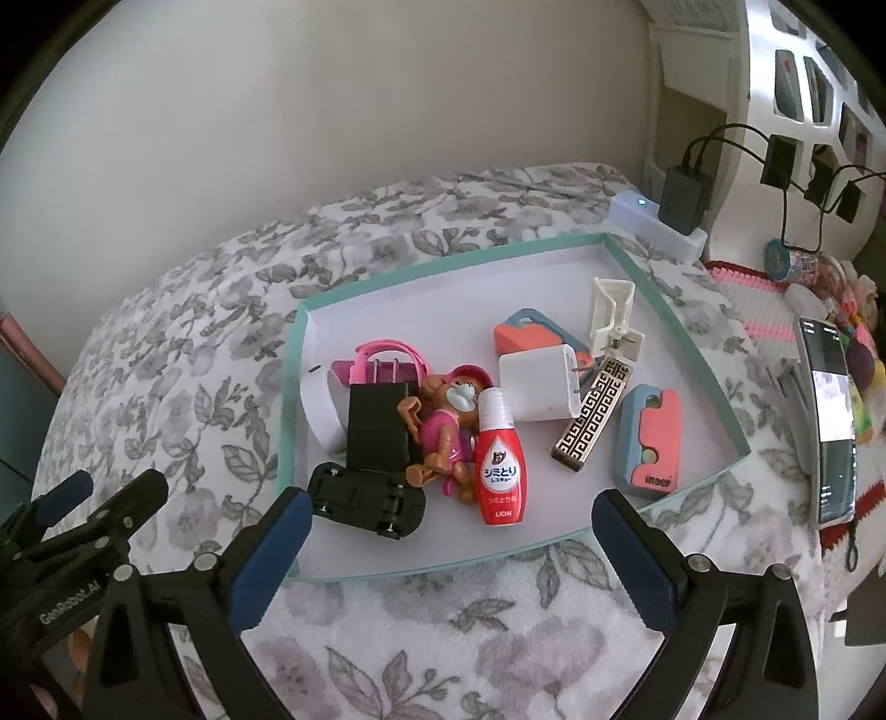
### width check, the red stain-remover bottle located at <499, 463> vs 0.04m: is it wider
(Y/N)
N

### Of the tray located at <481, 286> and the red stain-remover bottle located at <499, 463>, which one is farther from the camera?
The tray

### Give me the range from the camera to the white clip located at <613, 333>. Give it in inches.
About 7.5in

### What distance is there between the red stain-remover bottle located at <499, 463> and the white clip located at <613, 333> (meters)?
About 0.107m

